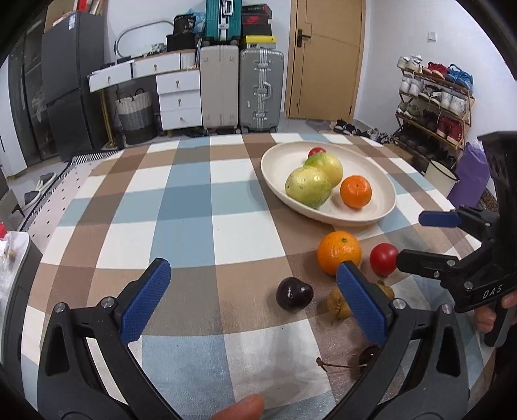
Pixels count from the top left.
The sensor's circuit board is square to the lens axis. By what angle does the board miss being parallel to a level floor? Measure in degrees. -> approx. 48 degrees
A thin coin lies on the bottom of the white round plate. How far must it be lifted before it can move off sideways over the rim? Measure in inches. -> approx. 1.0 inches
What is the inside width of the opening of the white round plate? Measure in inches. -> approx. 7.5 inches
